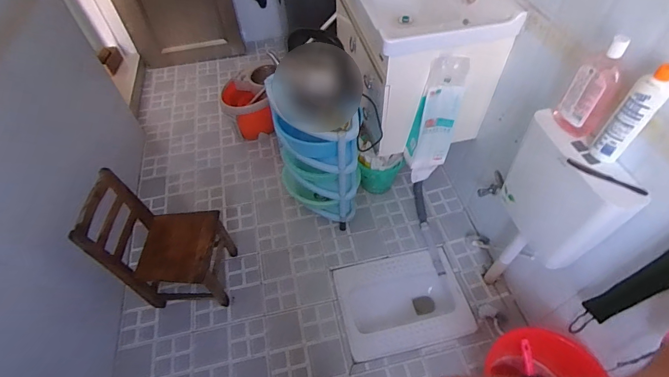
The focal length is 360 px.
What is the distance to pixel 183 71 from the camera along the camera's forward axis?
8.043ft

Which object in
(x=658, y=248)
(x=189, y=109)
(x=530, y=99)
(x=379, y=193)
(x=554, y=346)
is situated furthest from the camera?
(x=189, y=109)

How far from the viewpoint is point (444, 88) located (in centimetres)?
125.6

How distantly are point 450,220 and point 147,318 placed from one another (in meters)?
1.410

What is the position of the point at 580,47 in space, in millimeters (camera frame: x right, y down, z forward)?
(649, -372, 940)

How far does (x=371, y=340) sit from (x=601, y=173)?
0.998 meters

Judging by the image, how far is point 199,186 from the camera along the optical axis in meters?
1.891

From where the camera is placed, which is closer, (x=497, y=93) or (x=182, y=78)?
(x=497, y=93)

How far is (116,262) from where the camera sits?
4.181ft

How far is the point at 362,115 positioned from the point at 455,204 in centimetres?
72.7

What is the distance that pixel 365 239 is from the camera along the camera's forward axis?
66.71 inches

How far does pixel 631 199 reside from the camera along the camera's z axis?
0.854 m

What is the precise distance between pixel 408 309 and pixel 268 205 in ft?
2.724

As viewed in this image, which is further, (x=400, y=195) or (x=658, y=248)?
(x=400, y=195)

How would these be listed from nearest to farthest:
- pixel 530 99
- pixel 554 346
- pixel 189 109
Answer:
pixel 554 346, pixel 530 99, pixel 189 109

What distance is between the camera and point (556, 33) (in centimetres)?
101.2

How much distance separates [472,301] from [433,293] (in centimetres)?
17.9

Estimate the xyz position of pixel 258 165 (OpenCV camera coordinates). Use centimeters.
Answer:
(-41.4, -12.5, 193.5)

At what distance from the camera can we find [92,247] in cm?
113.7

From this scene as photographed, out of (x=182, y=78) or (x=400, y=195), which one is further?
(x=182, y=78)

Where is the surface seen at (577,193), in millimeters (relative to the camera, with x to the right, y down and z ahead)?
(627, 12, 922)

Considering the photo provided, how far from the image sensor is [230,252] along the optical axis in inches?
62.44

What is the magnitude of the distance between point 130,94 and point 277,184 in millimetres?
1321
